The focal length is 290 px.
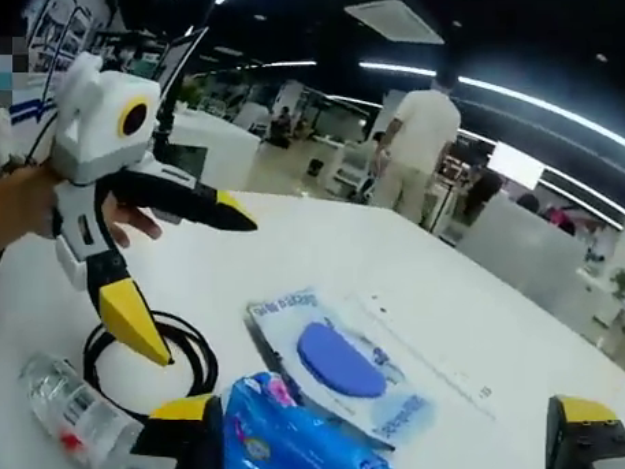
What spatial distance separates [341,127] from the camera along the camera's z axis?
4932 mm

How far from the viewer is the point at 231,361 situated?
0.852ft

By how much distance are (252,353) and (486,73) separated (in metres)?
4.195

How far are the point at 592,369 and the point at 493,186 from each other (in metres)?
2.212

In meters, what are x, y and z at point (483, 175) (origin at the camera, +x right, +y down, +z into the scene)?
(1.501, -0.580, 2.263)

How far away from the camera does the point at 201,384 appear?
21.4 cm

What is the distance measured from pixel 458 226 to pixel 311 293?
96.24 inches

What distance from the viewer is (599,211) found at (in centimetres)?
302.5

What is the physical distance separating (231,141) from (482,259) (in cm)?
172.9

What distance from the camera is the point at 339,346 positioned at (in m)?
0.295

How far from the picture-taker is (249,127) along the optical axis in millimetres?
2574

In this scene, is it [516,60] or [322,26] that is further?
[322,26]

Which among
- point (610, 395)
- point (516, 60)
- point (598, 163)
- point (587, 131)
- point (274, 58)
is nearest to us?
point (610, 395)

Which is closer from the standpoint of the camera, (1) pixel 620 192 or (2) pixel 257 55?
(1) pixel 620 192

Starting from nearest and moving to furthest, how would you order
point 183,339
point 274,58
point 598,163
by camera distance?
point 183,339 < point 598,163 < point 274,58

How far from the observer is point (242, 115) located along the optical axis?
2.693 metres

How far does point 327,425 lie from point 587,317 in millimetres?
3004

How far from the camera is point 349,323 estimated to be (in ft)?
1.207

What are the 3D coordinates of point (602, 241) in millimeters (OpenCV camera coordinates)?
(4678, -84, 3000)

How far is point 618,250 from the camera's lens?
273.3 cm

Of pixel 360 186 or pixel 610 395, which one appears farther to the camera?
pixel 360 186

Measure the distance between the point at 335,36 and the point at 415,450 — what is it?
5166 mm

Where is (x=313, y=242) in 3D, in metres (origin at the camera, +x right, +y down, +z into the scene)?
(0.003, 0.016, 0.586)
